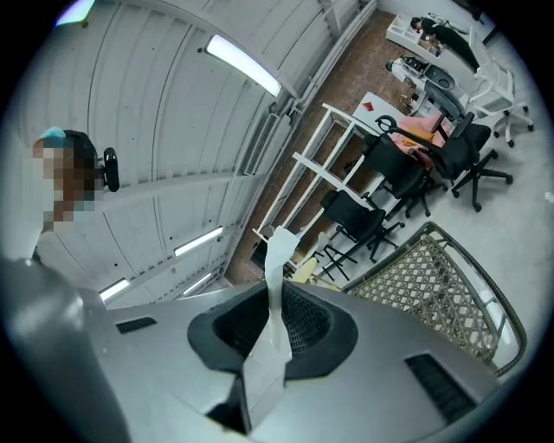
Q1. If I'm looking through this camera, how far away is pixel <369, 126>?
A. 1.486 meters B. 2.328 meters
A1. A

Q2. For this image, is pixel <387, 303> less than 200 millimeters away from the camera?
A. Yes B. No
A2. B

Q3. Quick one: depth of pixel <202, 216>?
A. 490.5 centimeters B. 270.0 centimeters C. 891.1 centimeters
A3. B

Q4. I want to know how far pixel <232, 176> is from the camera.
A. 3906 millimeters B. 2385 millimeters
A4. B

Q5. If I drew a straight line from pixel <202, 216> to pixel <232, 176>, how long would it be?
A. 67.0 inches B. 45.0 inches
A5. B

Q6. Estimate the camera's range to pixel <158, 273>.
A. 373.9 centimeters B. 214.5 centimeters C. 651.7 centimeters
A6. B

